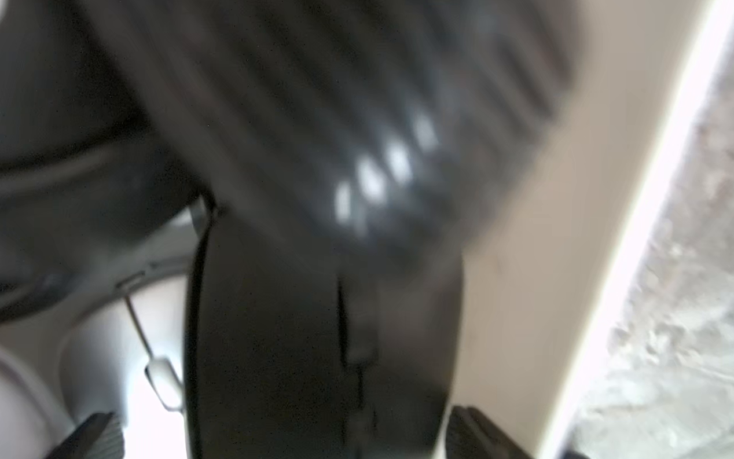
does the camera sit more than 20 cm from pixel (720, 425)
Yes
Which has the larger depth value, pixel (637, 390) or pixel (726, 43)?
pixel (637, 390)
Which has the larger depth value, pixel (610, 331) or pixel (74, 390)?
pixel (610, 331)
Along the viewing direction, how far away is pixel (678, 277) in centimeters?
22.1
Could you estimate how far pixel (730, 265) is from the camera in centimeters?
23.5
